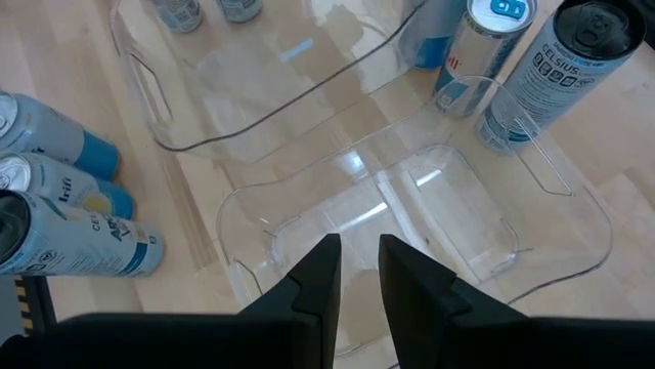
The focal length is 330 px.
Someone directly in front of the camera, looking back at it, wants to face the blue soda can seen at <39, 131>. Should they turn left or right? right
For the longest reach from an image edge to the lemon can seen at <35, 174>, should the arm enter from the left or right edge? right
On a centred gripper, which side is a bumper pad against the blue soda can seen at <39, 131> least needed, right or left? right
